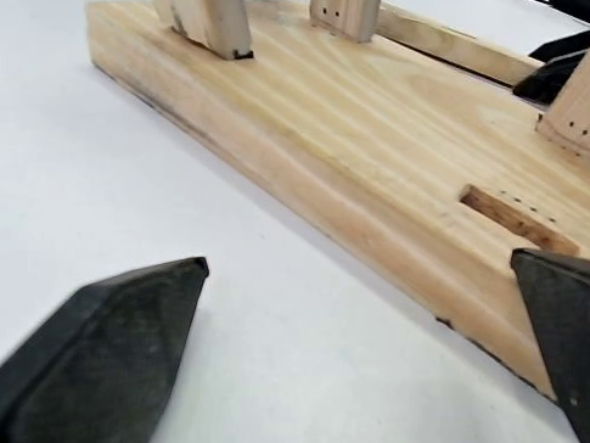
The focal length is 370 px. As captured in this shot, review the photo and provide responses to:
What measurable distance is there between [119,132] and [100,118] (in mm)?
13

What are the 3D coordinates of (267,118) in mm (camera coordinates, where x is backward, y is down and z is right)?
(-143, -38, -10)

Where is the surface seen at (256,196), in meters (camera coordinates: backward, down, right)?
(-0.152, -0.010, -0.015)

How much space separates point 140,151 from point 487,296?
14.1 cm

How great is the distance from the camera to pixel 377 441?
0.279ft

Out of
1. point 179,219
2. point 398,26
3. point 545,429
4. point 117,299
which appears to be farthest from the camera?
point 398,26

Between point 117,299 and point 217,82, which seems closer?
point 117,299

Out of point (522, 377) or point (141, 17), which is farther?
point (141, 17)

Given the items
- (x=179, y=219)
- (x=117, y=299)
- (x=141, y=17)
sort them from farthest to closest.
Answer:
(x=141, y=17) → (x=179, y=219) → (x=117, y=299)

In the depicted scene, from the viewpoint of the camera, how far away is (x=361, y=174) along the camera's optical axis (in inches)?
4.86

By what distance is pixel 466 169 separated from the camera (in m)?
0.14

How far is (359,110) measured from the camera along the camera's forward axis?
0.15 m

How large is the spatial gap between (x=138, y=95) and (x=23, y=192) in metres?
0.08

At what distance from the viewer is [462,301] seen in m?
0.11

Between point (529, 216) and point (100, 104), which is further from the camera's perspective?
point (100, 104)

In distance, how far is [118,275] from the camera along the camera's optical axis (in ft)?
0.25

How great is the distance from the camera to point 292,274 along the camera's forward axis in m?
0.12

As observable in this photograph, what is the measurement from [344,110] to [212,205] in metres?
0.06

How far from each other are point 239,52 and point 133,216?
91mm

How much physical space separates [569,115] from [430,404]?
0.17 m

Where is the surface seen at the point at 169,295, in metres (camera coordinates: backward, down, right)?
(-0.081, 0.016, -0.026)

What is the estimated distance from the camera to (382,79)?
18.5cm

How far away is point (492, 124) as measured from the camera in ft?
0.57
